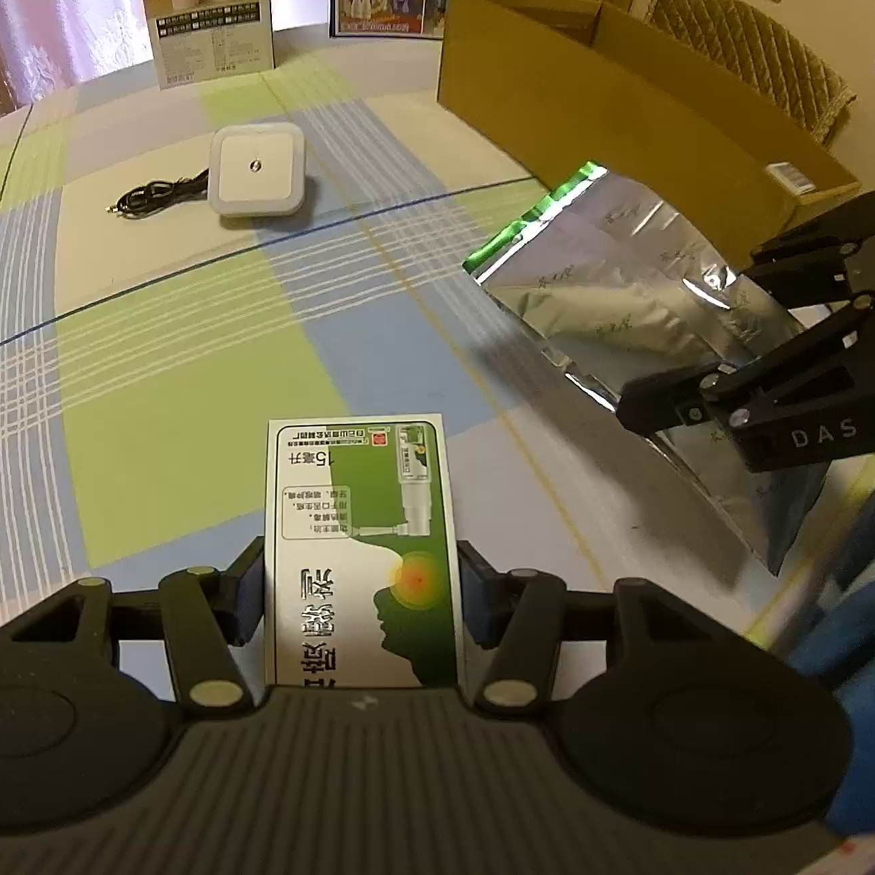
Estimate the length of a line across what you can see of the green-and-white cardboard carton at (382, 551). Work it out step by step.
Physical span ≈ 5.1 cm
Edge pixels: (266, 553), (454, 551)
Apparent span = √((454 - 266)² + (553 - 551)²) = 188 px
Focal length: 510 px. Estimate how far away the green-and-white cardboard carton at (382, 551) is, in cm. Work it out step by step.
Depth = focal length × physical span / apparent span = 510 × 5.1 / 188 = 13.8 cm
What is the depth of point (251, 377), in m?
0.26
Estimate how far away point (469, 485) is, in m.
0.23
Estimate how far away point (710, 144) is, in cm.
20.3
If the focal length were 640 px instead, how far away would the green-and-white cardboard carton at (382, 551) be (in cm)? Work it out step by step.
Depth = focal length × physical span / apparent span = 640 × 5.1 / 188 = 17.4 cm
